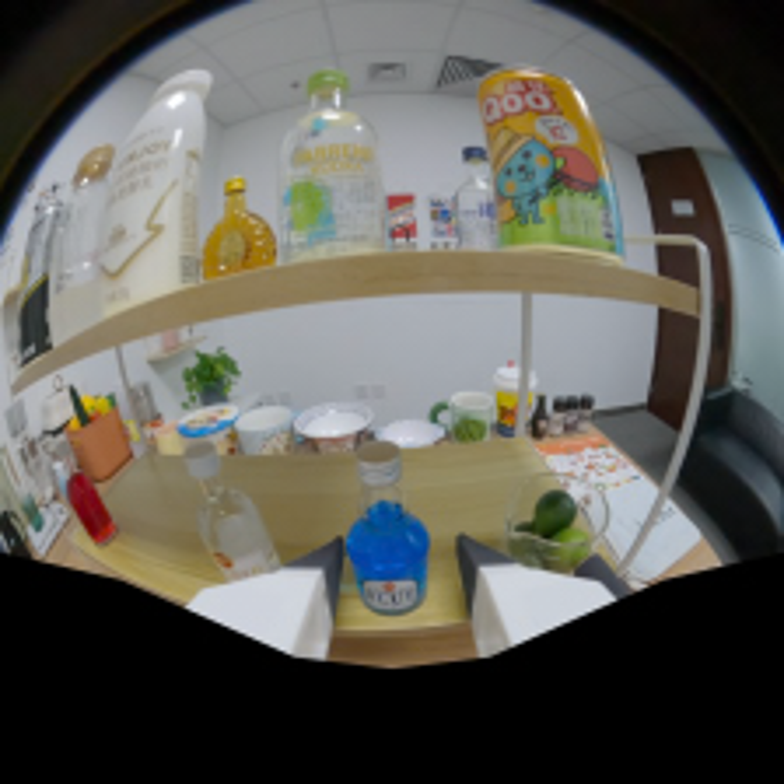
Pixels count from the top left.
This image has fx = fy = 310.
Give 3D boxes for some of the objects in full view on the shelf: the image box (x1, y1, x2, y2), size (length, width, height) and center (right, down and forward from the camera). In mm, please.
- blue liquid bottle: [346, 441, 430, 616], [35, 27, 98], [-1, 74, 127] mm

